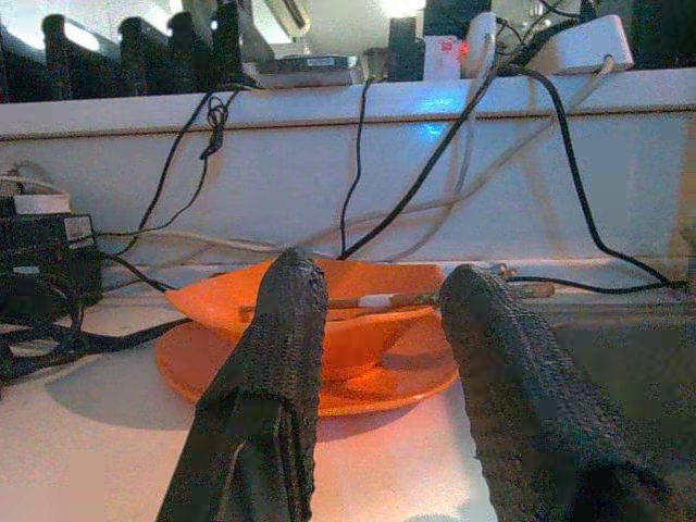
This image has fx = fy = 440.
the point at (617,66) distance from viewpoint: 43.7 cm
the wall ledge at (326,109) / the point at (135,285) distance: 31.1 cm
the point at (440,378) vs the wall ledge at (326,109) nearer camera: The point at (440,378)
depth at the point at (25,123): 52.4 cm
excess range of the point at (76,121) relative to the point at (358,454): 28.9 cm
the point at (141,266) camera distance: 53.9 cm
the point at (135,285) depth: 53.3 cm
est. distance the point at (25,123) to the point at (141,266): 21.9 cm
